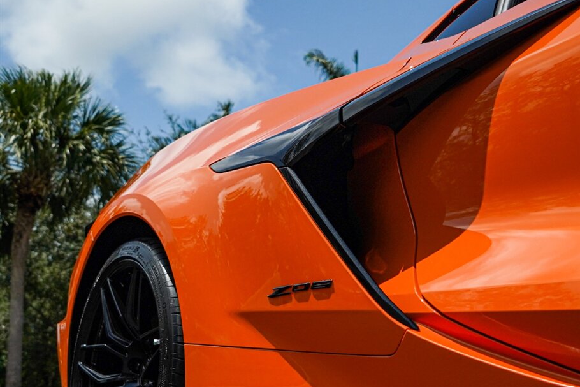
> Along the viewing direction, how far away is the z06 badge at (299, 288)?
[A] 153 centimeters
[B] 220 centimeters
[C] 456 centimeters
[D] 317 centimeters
B
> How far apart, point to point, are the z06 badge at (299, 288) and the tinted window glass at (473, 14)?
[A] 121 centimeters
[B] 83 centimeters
B
